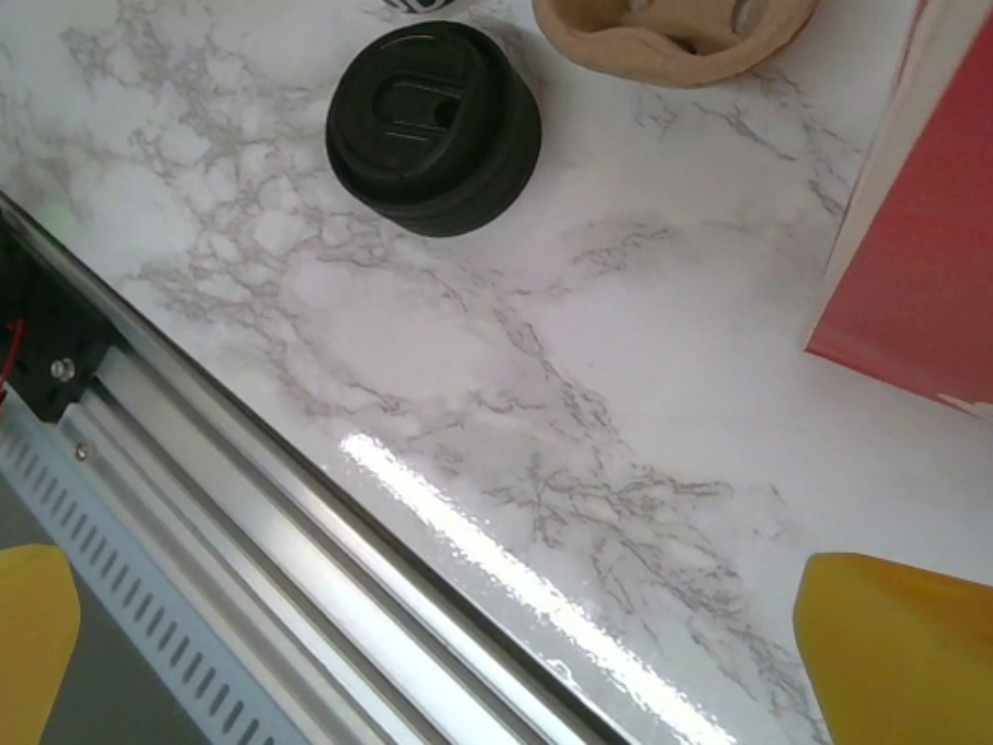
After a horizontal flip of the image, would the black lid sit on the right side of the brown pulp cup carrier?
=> yes
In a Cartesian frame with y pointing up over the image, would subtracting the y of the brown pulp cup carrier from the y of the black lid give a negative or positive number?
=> negative
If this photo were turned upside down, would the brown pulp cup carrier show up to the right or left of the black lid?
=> left
